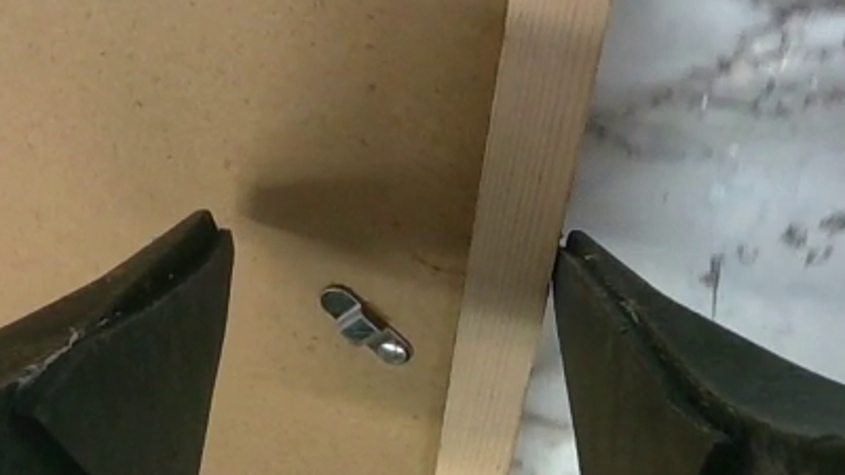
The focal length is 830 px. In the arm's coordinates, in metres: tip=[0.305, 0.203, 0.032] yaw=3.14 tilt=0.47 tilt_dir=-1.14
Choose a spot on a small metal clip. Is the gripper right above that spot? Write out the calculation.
Small metal clip: at (362, 326)
Going straight down, the gripper lands at: (392, 234)
Gap right in the image ~ -0.006 m
Gap up in the image ~ -0.021 m
Image right, in the arm's axes = (cos(yaw), sin(yaw)) = (cos(3.14), sin(3.14)) = (-1.000, 0.002)
Image up, in the arm's axes = (-sin(yaw), cos(yaw)) = (-0.002, -1.000)
Move = gap right * image right + gap up * image up = -0.006 * (-1.000, 0.002) + (-0.021) * (-0.002, -1.000) = (0.006, 0.021) m
Target = tip + move = (0.305, 0.203) + (0.006, 0.021) = (0.311, 0.224) m
Distance to move = sqrt(0.006**2 + 0.021**2) = 0.022 m
Lined up (within 0.02 m)? 0.022 >= 0.02, so no
